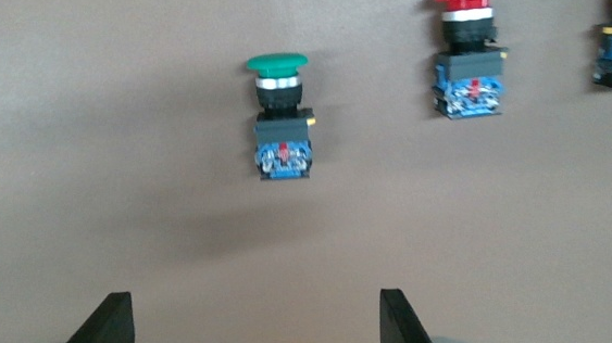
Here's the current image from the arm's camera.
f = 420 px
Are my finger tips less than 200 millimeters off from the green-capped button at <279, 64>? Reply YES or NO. YES
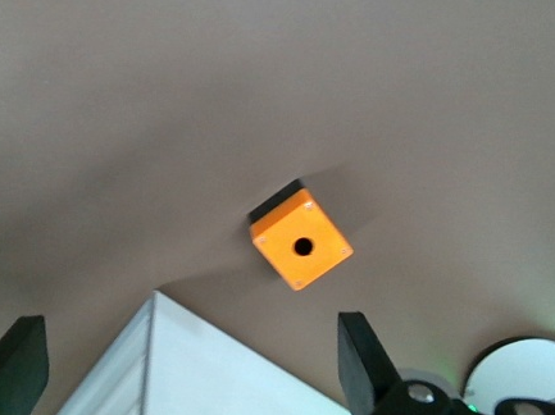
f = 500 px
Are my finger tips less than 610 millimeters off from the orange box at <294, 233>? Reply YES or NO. YES
